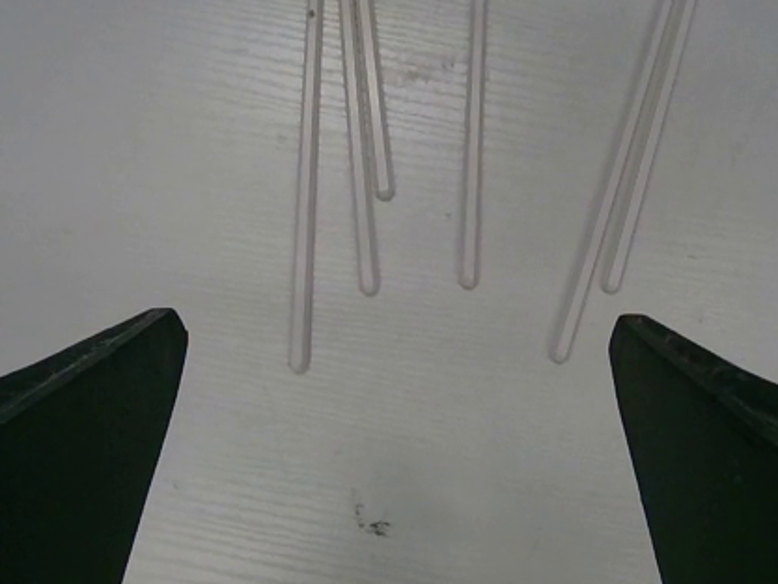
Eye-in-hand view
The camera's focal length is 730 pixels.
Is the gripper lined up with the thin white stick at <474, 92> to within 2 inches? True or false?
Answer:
False.
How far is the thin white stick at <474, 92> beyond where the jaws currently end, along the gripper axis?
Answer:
6.2 inches.
